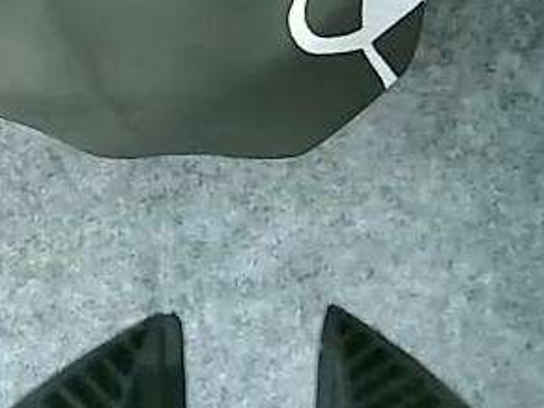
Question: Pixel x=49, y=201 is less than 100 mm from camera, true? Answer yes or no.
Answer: No.

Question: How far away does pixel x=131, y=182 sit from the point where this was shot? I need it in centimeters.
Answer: 23.2 cm.

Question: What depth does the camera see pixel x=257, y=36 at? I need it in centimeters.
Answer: 17.9 cm.

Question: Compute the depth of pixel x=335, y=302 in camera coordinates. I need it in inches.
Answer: 9.2 in.

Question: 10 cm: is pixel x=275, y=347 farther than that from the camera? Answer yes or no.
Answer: Yes.

